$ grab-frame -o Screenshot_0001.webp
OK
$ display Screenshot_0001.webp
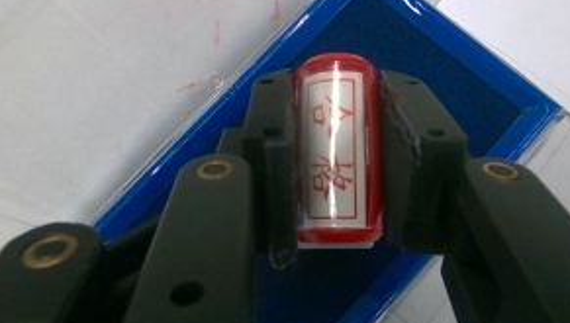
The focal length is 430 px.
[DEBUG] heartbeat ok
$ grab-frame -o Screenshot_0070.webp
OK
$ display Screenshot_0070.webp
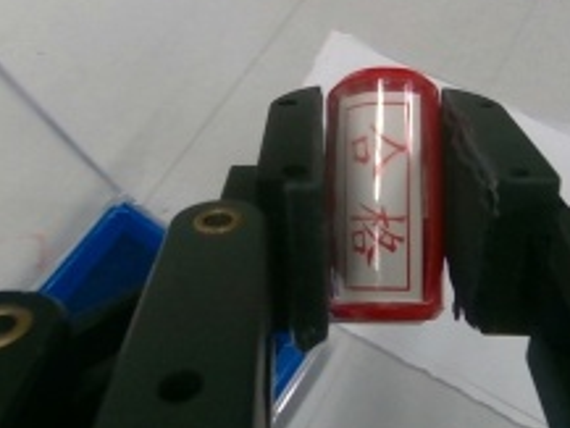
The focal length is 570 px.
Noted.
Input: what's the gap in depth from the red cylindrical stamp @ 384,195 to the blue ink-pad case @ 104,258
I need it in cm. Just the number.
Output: 9.2
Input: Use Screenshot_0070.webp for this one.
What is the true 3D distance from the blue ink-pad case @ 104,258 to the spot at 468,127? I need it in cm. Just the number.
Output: 13.7
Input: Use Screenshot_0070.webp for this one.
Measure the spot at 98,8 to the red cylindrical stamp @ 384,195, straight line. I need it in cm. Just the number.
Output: 19.8
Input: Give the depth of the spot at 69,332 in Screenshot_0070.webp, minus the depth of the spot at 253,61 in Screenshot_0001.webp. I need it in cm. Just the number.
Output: -7.1
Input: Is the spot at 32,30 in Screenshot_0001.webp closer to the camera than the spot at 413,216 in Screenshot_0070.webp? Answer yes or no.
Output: no
